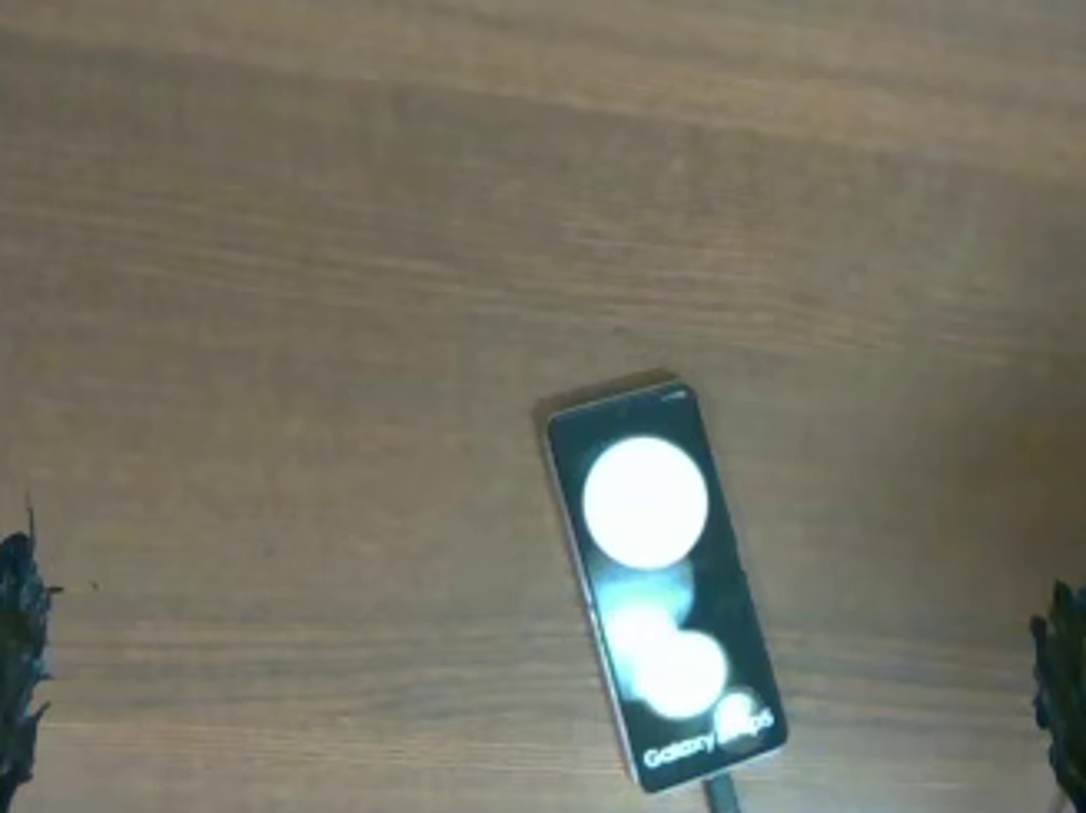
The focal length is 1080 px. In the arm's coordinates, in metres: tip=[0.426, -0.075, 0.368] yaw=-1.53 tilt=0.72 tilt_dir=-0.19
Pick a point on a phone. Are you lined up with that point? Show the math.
Phone: at (652, 539)
Going straight down, the gripper lands at: (380, 542)
Error right in the image: about 0.117 m
Error up in the image: about 0.002 m
Image right, in the arm's axes = (cos(yaw), sin(yaw)) = (cos(-1.53), sin(-1.53)) = (0.041, -0.999)
Image up, in the arm's axes = (-sin(yaw), cos(yaw)) = (0.999, 0.041)
Move = error right * image right + error up * image up = 0.117 * (0.041, -0.999) + 0.002 * (0.999, 0.041) = (0.007, -0.117) m
Goal = tip + move = (0.426, -0.075) + (0.007, -0.117) = (0.433, -0.192) m
Distance to move = sqrt(0.007^2 + (-0.117)^2) = 0.117 m
Lined up (within 0.02 m)? 0.117 >= 0.02, so no
